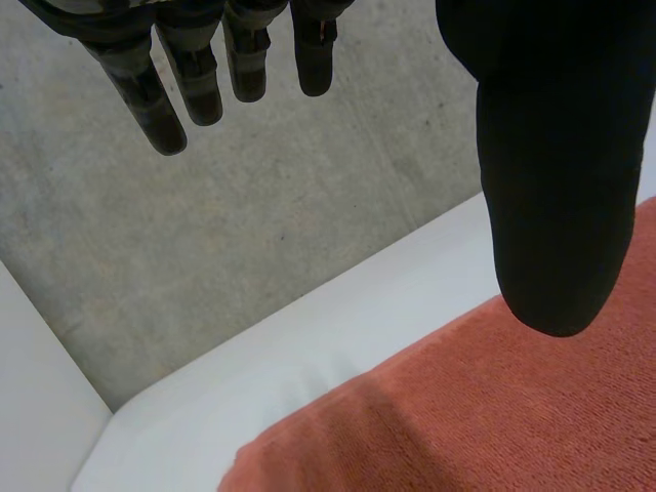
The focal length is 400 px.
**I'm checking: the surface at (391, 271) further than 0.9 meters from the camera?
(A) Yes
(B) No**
(B)

